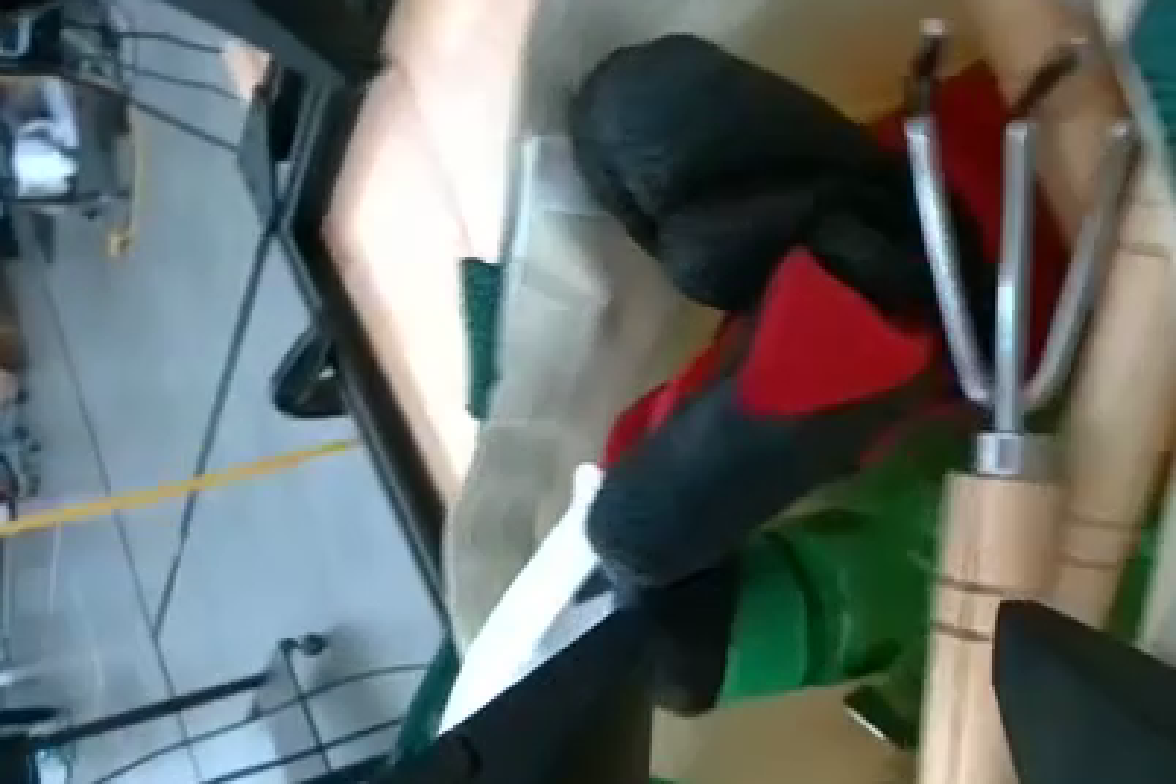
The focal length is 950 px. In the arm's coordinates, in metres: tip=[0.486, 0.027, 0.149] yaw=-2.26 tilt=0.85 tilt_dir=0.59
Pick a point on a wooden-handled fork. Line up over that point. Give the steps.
Wooden-handled fork: at (990, 522)
Spot straight below the gripper: (989, 583)
Error right in the image ≈ -0.001 m
Error up in the image ≈ 0.009 m
Image right, in the arm's axes = (cos(yaw), sin(yaw)) = (cos(-2.26), sin(-2.26)) = (-0.636, -0.772)
Image up, in the arm's axes = (-sin(yaw), cos(yaw)) = (0.772, -0.636)
Move = error right × image right + error up × image up = -0.001 × (-0.636, -0.772) + 0.009 × (0.772, -0.636) = (0.008, -0.005) m
Goal = tip + move = (0.486, 0.027) + (0.008, -0.005) = (0.494, 0.022) m
Distance to move = √(0.008² + (-0.005)²) = 0.009 m
Lined up before the move (within 0.02 m)? 0.009 < 0.02, so yes
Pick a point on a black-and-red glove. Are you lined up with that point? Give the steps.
Black-and-red glove: at (735, 375)
Spot straight below the gripper: (989, 583)
Error right in the image ≈ -0.021 m
Error up in the image ≈ 0.029 m
Image right, in the arm's axes = (cos(yaw), sin(yaw)) = (cos(-2.26), sin(-2.26)) = (-0.636, -0.772)
Image up, in the arm's axes = (-sin(yaw), cos(yaw)) = (0.772, -0.636)
Move = error right × image right + error up × image up = -0.021 × (-0.636, -0.772) + 0.029 × (0.772, -0.636) = (0.036, -0.002) m
Goal = tip + move = (0.486, 0.027) + (0.036, -0.002) = (0.522, 0.025) m
Distance to move = √(0.036² + (-0.002)²) = 0.036 m
Lined up (within 0.02 m)? 0.036 ≥ 0.02, so no
